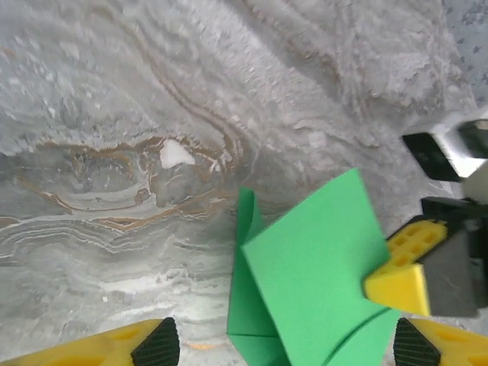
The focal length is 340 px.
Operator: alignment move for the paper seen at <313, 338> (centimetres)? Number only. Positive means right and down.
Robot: 1.6, 8.0
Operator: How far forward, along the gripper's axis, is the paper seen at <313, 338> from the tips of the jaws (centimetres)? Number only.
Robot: 7.6
